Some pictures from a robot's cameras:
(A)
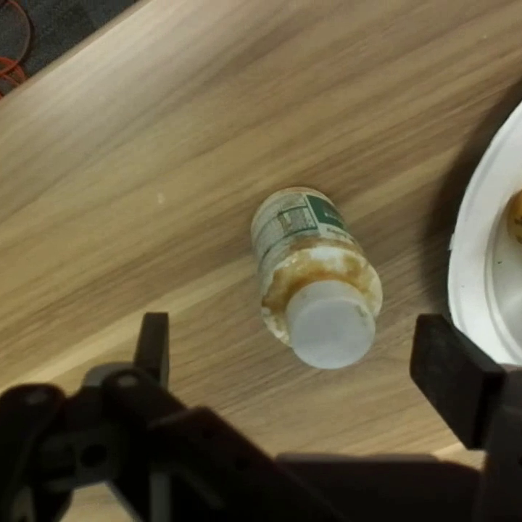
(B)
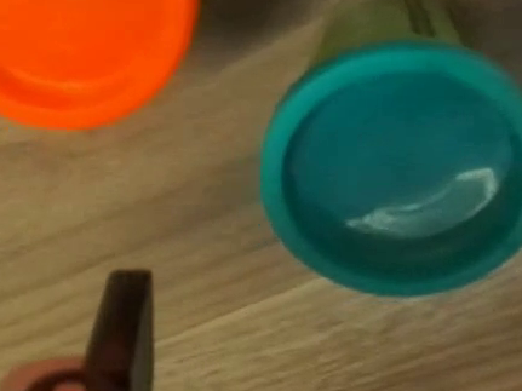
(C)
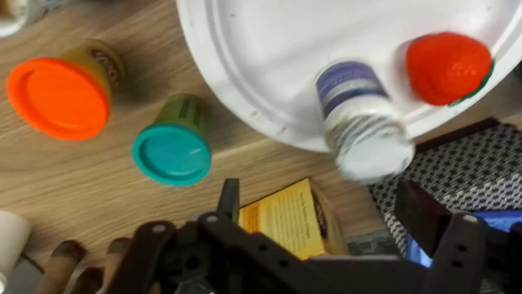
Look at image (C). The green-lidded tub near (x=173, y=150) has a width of 4.6 centimeters.
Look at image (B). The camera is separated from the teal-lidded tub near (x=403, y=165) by 16.0 centimeters.
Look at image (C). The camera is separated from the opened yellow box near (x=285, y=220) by 26.3 centimeters.
